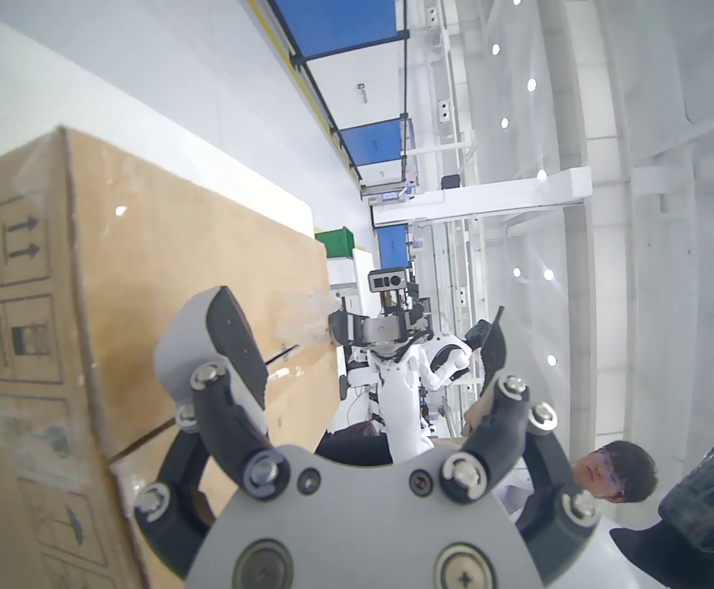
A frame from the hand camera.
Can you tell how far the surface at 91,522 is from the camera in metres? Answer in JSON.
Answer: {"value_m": 0.09}
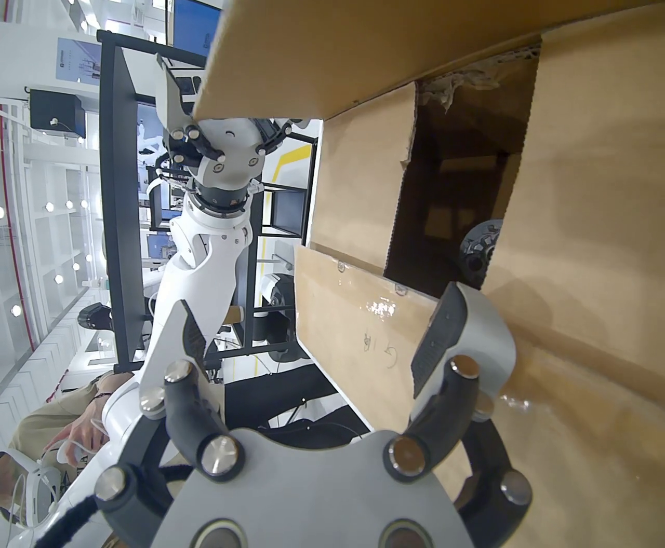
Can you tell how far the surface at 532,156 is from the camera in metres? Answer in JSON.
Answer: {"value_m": 0.11}
